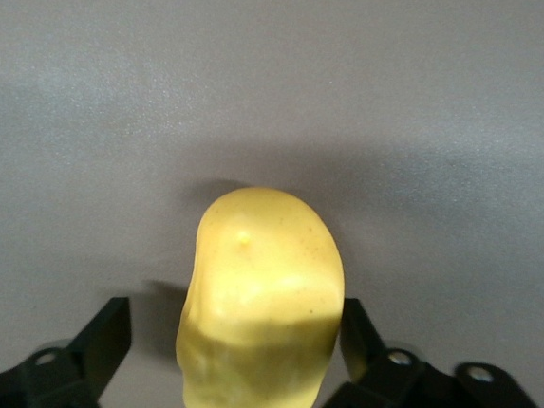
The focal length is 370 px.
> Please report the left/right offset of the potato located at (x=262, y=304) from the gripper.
1.1 centimeters to the right
